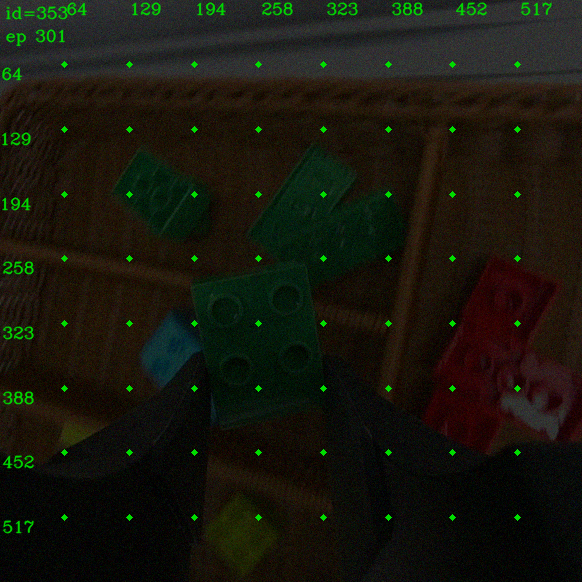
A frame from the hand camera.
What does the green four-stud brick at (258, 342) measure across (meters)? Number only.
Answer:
0.033
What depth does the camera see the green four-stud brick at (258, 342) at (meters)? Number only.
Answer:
0.137
